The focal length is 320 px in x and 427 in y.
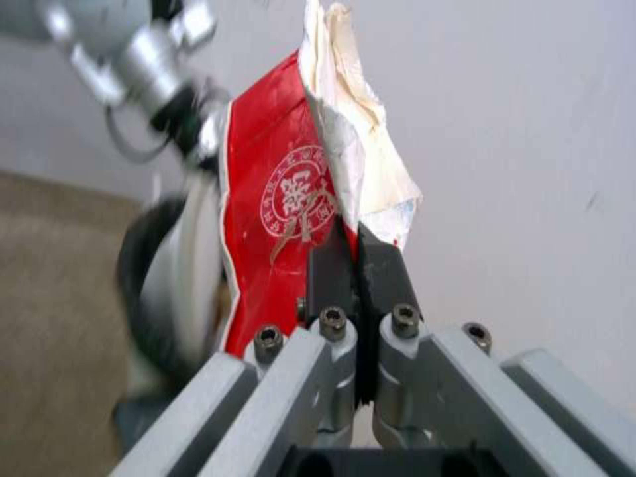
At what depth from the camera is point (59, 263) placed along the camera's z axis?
80.2cm

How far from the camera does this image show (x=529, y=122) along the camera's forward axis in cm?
54.7

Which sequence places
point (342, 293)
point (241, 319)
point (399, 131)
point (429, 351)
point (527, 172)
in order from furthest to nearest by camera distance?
point (399, 131), point (527, 172), point (241, 319), point (342, 293), point (429, 351)

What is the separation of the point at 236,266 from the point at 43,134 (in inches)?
40.25

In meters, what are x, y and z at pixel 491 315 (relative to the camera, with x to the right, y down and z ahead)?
(0.299, 0.097, 0.553)

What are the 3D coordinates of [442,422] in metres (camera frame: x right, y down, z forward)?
(0.030, 0.033, 0.078)

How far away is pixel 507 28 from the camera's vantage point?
0.578m

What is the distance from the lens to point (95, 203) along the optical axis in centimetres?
101.6

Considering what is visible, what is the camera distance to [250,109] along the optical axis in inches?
7.68

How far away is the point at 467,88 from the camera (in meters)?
0.612

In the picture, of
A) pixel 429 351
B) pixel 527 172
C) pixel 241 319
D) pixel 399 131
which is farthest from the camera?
pixel 399 131

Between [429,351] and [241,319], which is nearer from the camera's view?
[429,351]

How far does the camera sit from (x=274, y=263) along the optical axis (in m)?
0.157

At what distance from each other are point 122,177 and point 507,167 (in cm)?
107.3

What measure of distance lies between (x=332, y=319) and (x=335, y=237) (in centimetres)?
3.9

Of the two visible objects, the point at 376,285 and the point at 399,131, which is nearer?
the point at 376,285

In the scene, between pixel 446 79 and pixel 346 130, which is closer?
pixel 346 130

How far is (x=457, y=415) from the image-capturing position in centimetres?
7.2

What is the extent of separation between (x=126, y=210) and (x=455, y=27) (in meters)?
1.058

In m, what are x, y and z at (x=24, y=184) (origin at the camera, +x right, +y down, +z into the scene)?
(-0.826, -0.119, 0.906)

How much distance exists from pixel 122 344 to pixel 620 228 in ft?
3.155

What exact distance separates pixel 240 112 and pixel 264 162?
3.7 cm

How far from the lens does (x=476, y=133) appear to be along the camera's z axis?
0.596 m
